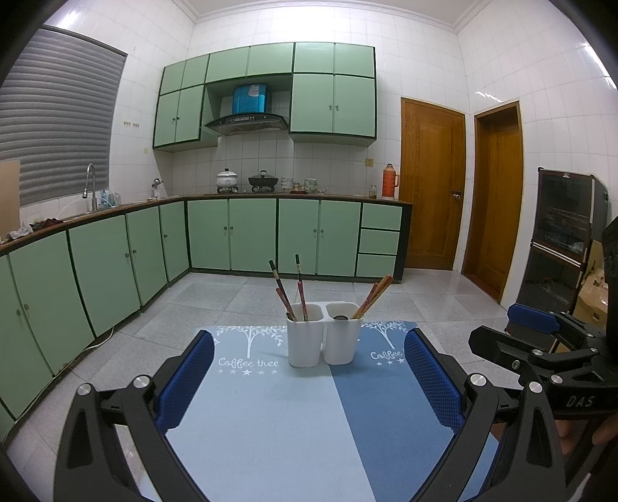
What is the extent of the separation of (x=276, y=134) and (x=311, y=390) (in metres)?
2.53

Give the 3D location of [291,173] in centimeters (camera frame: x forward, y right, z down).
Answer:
(242.5, -19.1, -96.5)

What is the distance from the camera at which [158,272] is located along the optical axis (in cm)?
166.2

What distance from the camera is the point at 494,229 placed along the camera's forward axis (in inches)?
79.42

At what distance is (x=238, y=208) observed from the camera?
204.4 centimetres

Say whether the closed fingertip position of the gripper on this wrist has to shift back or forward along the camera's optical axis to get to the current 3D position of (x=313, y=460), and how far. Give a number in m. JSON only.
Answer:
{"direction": "forward", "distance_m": 0.129}

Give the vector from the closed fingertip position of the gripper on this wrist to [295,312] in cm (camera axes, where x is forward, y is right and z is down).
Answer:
(34.8, -2.7, 6.8)

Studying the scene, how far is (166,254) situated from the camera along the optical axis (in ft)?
5.88

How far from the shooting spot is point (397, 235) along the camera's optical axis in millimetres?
2031

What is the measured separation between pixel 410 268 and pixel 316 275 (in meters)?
1.22

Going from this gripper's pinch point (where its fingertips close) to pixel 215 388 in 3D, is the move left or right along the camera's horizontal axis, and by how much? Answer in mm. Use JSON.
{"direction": "left", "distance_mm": 179}

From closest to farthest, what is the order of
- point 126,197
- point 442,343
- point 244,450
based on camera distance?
point 244,450 → point 442,343 → point 126,197

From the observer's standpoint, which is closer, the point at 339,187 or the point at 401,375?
the point at 401,375

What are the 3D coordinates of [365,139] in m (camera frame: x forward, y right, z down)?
(1.921, 0.517, -1.133)

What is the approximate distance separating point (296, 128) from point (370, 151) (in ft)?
2.93

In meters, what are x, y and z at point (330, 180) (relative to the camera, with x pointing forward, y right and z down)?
(2.428, 0.232, -0.881)

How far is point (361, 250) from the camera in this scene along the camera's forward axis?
6.887 ft

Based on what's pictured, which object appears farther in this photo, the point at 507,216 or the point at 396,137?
the point at 396,137

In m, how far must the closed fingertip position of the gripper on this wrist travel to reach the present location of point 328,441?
0.30

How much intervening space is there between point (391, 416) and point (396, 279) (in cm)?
195.9

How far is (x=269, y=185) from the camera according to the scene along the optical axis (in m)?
2.20

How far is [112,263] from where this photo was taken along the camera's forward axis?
1.12 meters

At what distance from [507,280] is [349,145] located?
7.008 ft

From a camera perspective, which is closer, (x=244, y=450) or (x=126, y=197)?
(x=244, y=450)

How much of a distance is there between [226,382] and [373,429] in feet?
0.94

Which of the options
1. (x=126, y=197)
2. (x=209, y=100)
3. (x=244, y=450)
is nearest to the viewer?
(x=244, y=450)

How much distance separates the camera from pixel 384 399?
376 mm
